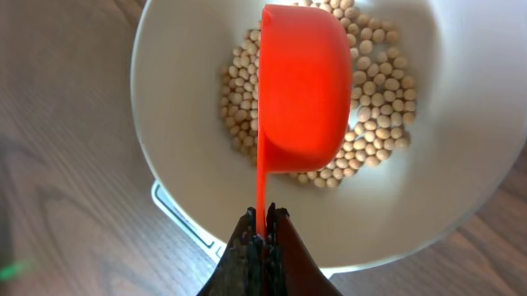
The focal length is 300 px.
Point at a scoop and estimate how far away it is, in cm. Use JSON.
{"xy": [305, 56], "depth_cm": 9.2}
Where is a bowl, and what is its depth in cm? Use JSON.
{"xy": [464, 11], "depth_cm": 11.9}
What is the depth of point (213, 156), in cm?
17.9
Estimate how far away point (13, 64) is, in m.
0.350
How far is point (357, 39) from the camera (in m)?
0.172
